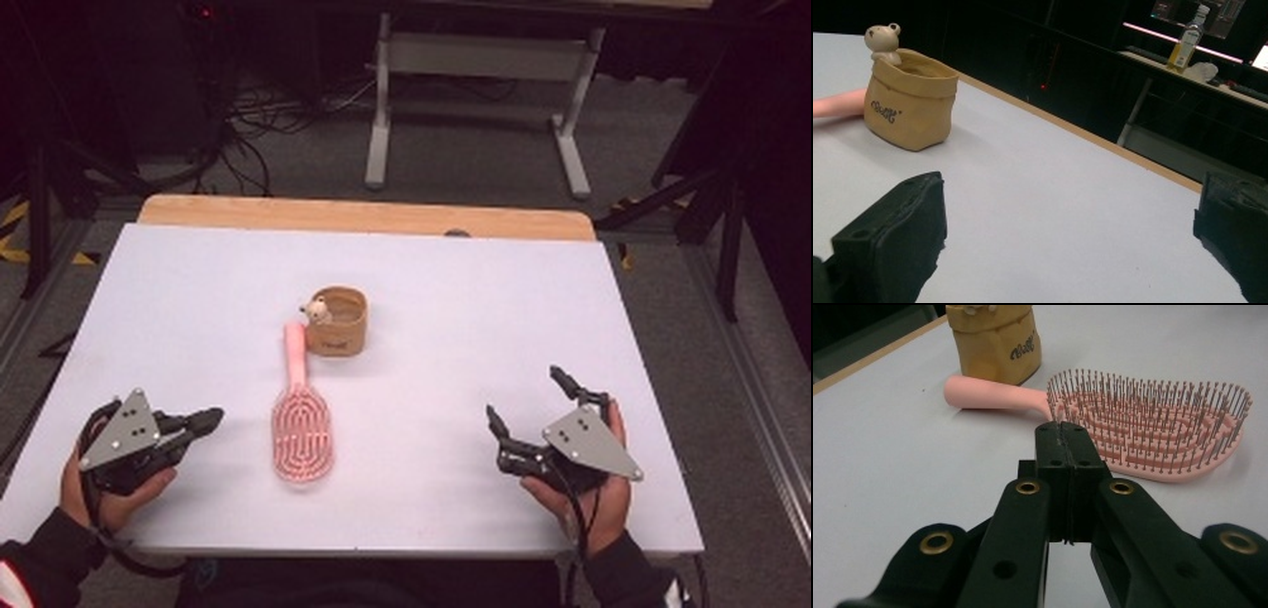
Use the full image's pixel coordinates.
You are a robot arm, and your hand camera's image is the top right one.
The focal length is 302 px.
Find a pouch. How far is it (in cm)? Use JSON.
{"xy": [911, 98], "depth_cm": 26.8}
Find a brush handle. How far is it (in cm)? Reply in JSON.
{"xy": [821, 107], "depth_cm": 27.3}
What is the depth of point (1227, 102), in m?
0.985
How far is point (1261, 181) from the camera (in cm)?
148.9
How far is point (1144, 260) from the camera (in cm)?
25.7
